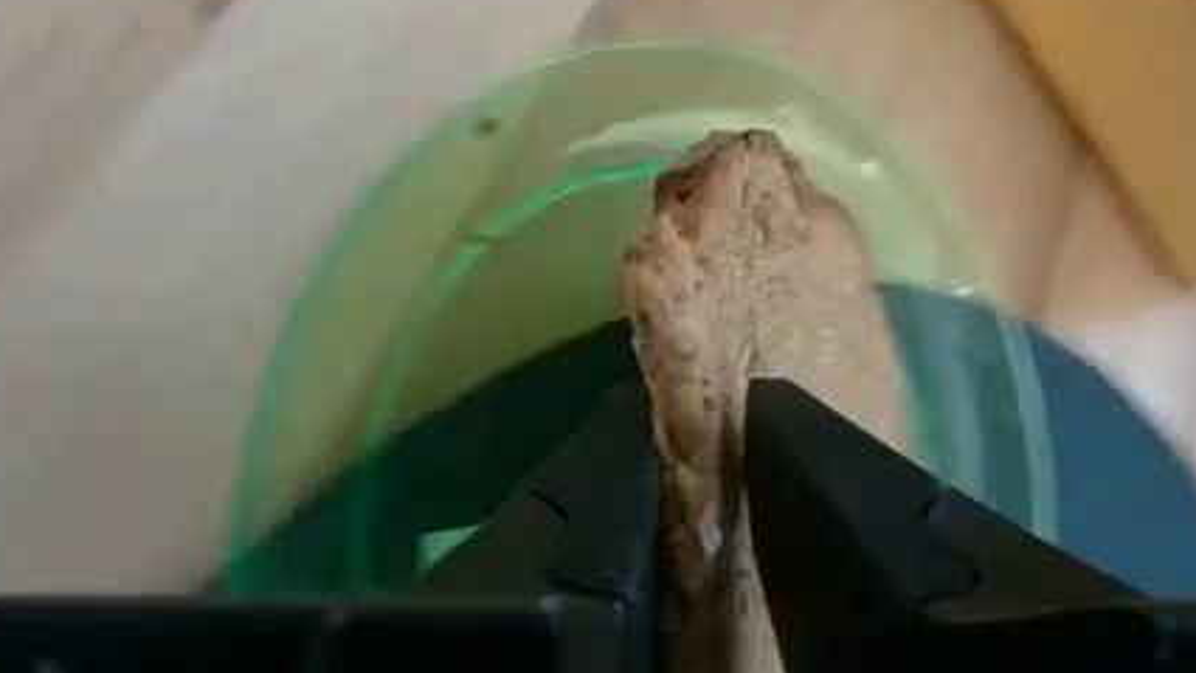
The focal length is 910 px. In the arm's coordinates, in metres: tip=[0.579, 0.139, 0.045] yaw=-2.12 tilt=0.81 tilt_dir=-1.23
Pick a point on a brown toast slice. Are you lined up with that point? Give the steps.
Brown toast slice: at (727, 299)
Where the gripper would land if lowered vertically: (717, 404)
Gap right in the picture ≈ 0.001 m
Gap up in the picture ≈ 0.012 m
Picture right, in the arm's axes = (cos(yaw), sin(yaw)) = (cos(-2.12), sin(-2.12)) = (-0.522, -0.853)
Picture up, in the arm's axes = (-sin(yaw), cos(yaw)) = (0.853, -0.522)
Move = gap right * picture right + gap up * picture up = 0.001 * (-0.522, -0.853) + 0.012 * (0.853, -0.522) = (0.010, -0.007) m
Target = tip + move = (0.579, 0.139) + (0.010, -0.007) = (0.589, 0.132) m
Length of the move = sqrt(0.010^2 + (-0.007)^2) = 0.012 m
Lined up (within 0.02 m)? 0.012 < 0.02, so yes
